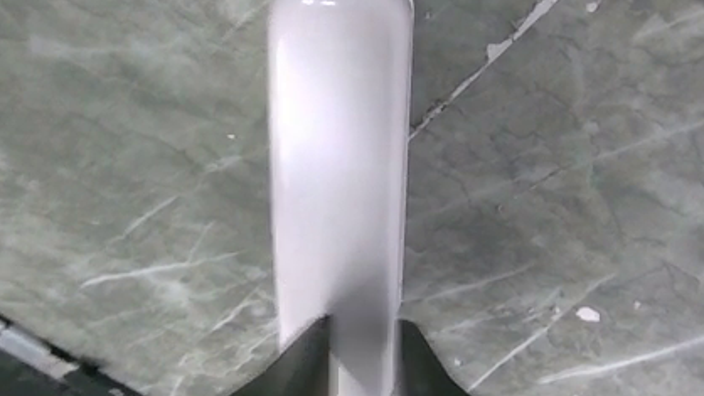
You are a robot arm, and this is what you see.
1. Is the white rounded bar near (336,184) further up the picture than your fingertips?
yes
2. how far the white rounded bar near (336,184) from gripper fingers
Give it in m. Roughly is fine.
0.04
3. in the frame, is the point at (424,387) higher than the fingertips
no
